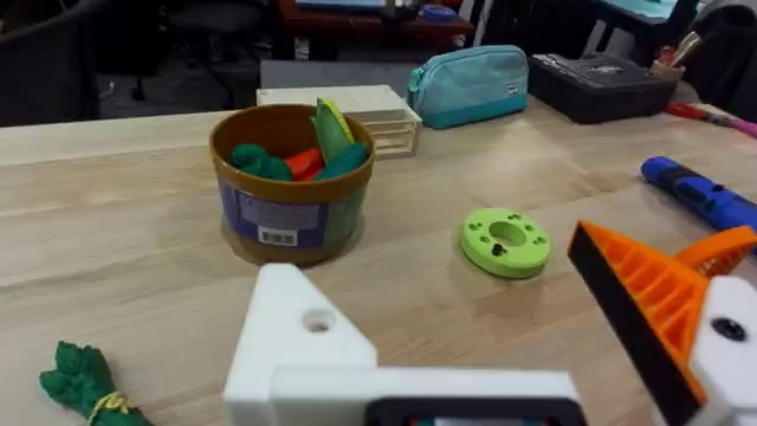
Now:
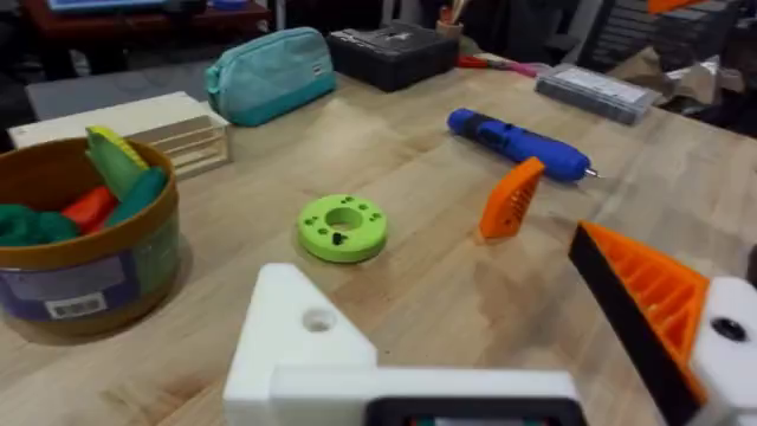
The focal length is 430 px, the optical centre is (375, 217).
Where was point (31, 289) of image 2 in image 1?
[253, 212]
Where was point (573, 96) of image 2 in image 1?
out of view
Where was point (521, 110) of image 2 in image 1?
[737, 174]
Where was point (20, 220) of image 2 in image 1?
[258, 158]
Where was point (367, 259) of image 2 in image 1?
[520, 279]
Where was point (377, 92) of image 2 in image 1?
[568, 122]
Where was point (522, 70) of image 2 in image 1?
[749, 131]
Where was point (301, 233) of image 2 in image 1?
[463, 235]
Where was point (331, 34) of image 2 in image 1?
[534, 57]
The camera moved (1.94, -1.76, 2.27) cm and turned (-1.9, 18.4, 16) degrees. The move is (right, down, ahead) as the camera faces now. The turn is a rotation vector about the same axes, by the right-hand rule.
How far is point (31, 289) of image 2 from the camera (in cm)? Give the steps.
In image 1: (253, 212)
Lens distortion: small
With the camera's turn undone = (253, 212) rotated by (1.9, -18.4, -16) degrees = (86, 257)
Disparity in x = 86 - 31 = 55 px
Pixels from centre = 86 - 375 = -289 px
Depth = (focal length × move right - pixels from centre × move ahead) / disparity = (430 × 1.94 - (-289) × 2.27) / 55 = (834.2 - (-656.03)) / 55 = 1490.23 / 55 = 27.1 cm
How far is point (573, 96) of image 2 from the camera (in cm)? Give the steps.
In image 1: out of view, so can't triangulate
Depth ≈ 78.5 cm
